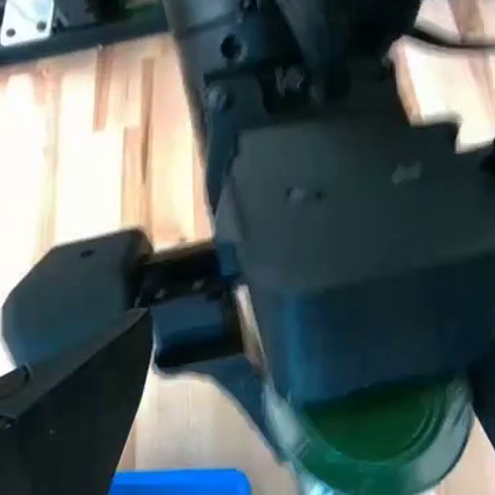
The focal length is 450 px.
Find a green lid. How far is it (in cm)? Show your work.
Position in the image: (376, 442)
Edge pixels: (278, 441), (467, 436)
Size in pixels = √((467 − 278)² + (441 − 436)²) = 189 px
Actual size ≈ 3.8 cm
Distance from the camera = focal length × actual size ÷ size in pixels = 450 × 3.8 ÷ 189 = 9.0 cm
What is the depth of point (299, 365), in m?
0.076
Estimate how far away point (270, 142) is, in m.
0.097
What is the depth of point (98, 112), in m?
0.385
